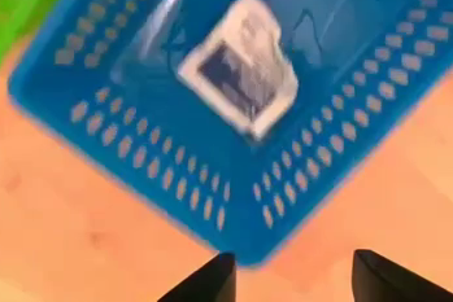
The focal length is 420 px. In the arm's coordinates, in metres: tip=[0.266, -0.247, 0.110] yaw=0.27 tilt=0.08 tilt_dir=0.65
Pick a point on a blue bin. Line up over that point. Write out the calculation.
Blue bin: at (160, 182)
Where the gripper would land: (259, 168)
Error right in the image ≈ -0.041 m
Error up in the image ≈ 0.005 m (as if seen from straight overhead; perspective puts the point's pixel below the landing spot)
Image right, in the arm's axes = (cos(yaw), sin(yaw)) = (cos(0.27), sin(0.27)) = (0.964, 0.267)
Image up, in the arm's axes = (-sin(yaw), cos(yaw)) = (-0.267, 0.964)
Move = error right × image right + error up × image up = -0.041 × (0.964, 0.267) + 0.005 × (-0.267, 0.964) = (-0.041, -0.006) m
Goal = tip + move = (0.266, -0.247) + (-0.041, -0.006) = (0.225, -0.253) m
Distance to move = √((-0.041)² + (-0.006)²) = 0.041 m
Lined up already (within 0.02 m)? 0.041 ≥ 0.02, so no
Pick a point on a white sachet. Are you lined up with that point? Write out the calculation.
White sachet: at (240, 66)
Where the gripper would land: (259, 168)
Error right in the image ≈ -0.008 m
Error up in the image ≈ 0.047 m
Image right, in the arm's axes = (cos(yaw), sin(yaw)) = (cos(0.27), sin(0.27)) = (0.964, 0.267)
Image up, in the arm's axes = (-sin(yaw), cos(yaw)) = (-0.267, 0.964)
Move = error right × image right + error up × image up = -0.008 × (0.964, 0.267) + 0.047 × (-0.267, 0.964) = (-0.020, 0.043) m
Goal = tip + move = (0.266, -0.247) + (-0.020, 0.043) = (0.246, -0.204) m
Distance to move = √((-0.020)² + 0.043²) = 0.047 m
Lined up (within 0.02 m)? 0.047 ≥ 0.02, so no
